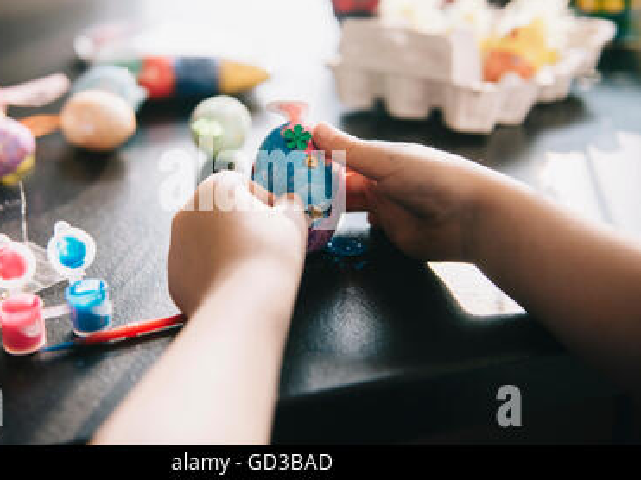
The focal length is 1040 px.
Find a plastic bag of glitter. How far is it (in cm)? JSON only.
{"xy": [0, 223], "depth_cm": 50.8}
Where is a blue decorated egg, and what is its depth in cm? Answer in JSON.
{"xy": [299, 171], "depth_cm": 46.2}
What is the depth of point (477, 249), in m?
0.459
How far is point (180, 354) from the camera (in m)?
0.389
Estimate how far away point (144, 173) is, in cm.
58.0
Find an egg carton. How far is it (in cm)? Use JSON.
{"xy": [455, 73], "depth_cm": 60.4}
